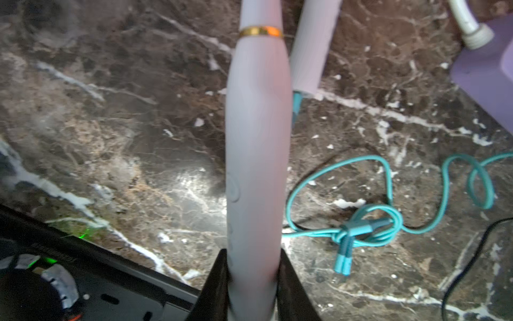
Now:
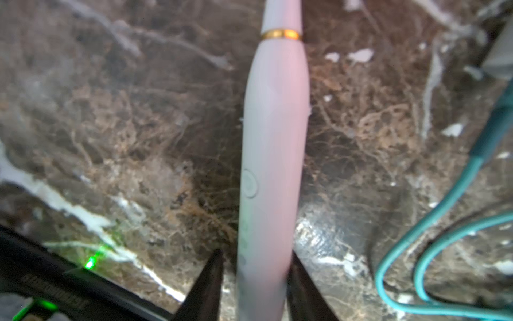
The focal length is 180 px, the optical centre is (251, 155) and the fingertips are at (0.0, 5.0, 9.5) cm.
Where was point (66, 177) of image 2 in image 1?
[61, 175]
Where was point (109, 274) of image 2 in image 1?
[91, 238]
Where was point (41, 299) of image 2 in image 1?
[45, 256]
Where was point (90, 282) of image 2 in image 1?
[78, 245]
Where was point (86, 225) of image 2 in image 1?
[74, 205]
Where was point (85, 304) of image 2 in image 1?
[75, 259]
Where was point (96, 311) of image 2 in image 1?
[83, 264]
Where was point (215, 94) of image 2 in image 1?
[148, 117]
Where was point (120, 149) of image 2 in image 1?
[95, 154]
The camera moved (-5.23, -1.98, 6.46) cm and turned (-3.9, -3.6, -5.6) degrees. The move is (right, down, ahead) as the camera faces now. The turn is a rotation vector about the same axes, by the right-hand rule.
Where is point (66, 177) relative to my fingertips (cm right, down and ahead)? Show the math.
In image 1: (61, 175)
Lens distortion: small
Without the rotation = (61, 175) rotated by (3.9, 3.6, 5.6) degrees = (83, 145)
Parallax in y = 145 - 177 = -32 px
Pixels from centre = 145 - 155 = -10 px
Depth = (focal length * move down - pixels from centre * move ahead) / parallax = (180 * (-1.98) - (-10) * 6.46) / (-32) = (-356.4 - (-64.6)) / (-32) = -291.8 / (-32) = 9.1 cm
Right of the camera = (x - centre x) * depth / focal length = (66 - 251) * 9.1 / 180 = -9.4 cm
Down from the camera = (y - centre y) * depth / focal length = (177 - 155) * 9.1 / 180 = 1.1 cm
From the fingertips = (right, down, depth) - fingertips = (-9.4, 1.1, 9.1) - (0.0, 5.0, 9.5) = (-9.4, -3.9, -0.4) cm
Is that point where the fingertips would close? no
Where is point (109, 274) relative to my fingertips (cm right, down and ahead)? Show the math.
In image 1: (91, 238)
Lens distortion: small
Without the rotation = (91, 238) rotated by (3.9, 3.6, 5.6) degrees = (108, 206)
Parallax in y = 206 - 274 = -68 px
Pixels from centre = 206 - 155 = 51 px
Depth = (focal length * move down - pixels from centre * move ahead) / parallax = (180 * (-1.98) - 51 * 6.46) / (-68) = (-356.4 - 329.46) / (-68) = -685.86 / (-68) = 10.1 cm
Right of the camera ≈ -8.0 cm
Down from the camera ≈ 6.3 cm
From the fingertips = (right, down, depth) - fingertips = (-8.0, 6.3, 10.1) - (0.0, 5.0, 9.5) = (-8.0, 1.3, 0.6) cm
Is that point where the fingertips would close? no
